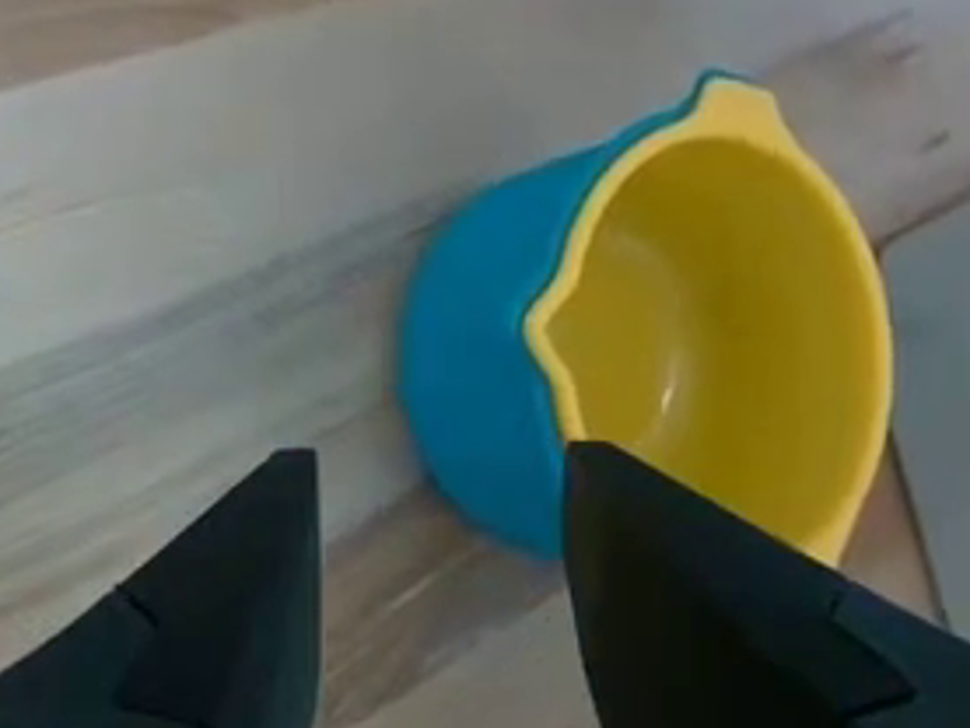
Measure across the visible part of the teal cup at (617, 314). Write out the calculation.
Real size: about 9.0 cm
Opposite edges: (404, 312), (887, 318)
Apparent size = sqrt((887 - 404)^2 + (318 - 312)^2) = 483 px
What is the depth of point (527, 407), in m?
0.182
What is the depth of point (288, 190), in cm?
21.6
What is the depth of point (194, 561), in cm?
7.9
